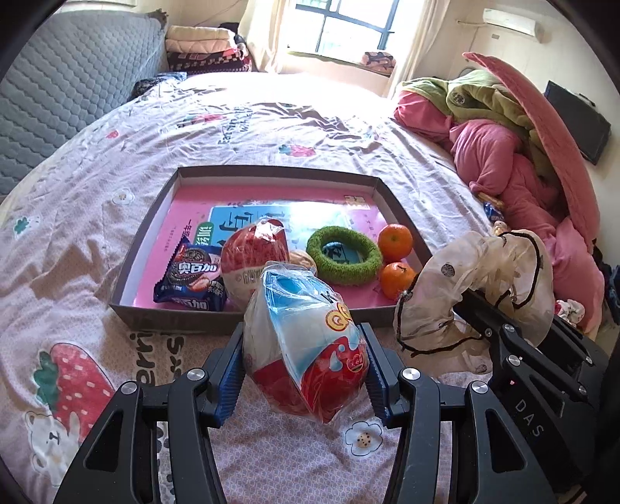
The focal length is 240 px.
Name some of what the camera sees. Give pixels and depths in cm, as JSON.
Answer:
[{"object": "egg", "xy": [306, 341], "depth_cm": 8.0}, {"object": "tray", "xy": [248, 173], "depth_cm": 30.9}, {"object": "bed", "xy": [116, 163], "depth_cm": 29.6}]

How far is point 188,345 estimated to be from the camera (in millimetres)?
164

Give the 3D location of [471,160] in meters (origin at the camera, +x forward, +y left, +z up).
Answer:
(0.524, -0.477, 0.305)

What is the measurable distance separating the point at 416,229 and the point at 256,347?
24.1 centimetres

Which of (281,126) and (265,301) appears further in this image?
(281,126)

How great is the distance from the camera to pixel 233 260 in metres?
0.164

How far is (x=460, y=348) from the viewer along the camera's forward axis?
0.117 m

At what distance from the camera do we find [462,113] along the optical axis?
0.589 m

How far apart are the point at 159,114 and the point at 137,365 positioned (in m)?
0.641

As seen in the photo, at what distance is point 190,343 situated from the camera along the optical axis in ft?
0.542

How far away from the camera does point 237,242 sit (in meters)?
0.166

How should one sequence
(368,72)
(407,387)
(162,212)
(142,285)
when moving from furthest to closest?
1. (368,72)
2. (162,212)
3. (142,285)
4. (407,387)

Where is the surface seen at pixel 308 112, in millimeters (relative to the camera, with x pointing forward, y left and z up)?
(570, -5, 428)

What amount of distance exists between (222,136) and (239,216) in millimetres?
260

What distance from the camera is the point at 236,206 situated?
0.929 feet

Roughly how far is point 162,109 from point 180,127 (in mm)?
210

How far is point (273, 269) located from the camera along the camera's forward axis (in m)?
0.106

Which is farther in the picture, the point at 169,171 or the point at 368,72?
the point at 368,72
